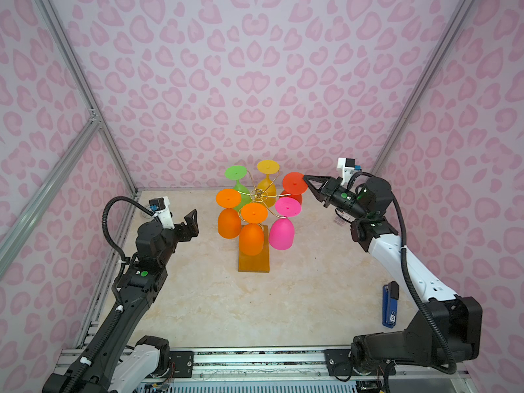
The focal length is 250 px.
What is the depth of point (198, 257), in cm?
99.2
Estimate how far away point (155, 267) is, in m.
0.588
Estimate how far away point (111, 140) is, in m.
1.023
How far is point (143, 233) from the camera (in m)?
0.559
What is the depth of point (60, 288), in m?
0.774
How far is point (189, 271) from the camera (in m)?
0.960
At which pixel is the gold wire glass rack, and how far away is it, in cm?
(246, 263), 94.7 cm
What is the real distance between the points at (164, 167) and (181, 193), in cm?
14.5
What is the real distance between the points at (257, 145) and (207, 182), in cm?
32.3
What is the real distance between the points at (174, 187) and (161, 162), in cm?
16.2
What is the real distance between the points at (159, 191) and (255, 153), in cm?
51.5
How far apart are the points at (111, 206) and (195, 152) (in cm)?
64.0
